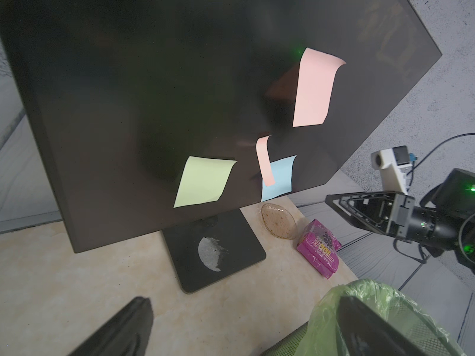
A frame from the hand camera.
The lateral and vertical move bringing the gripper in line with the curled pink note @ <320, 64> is 98 mm right and 100 mm up.
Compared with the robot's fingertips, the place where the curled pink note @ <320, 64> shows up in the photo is higher.
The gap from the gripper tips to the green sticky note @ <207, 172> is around 189 mm.
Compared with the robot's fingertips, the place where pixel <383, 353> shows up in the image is lower.
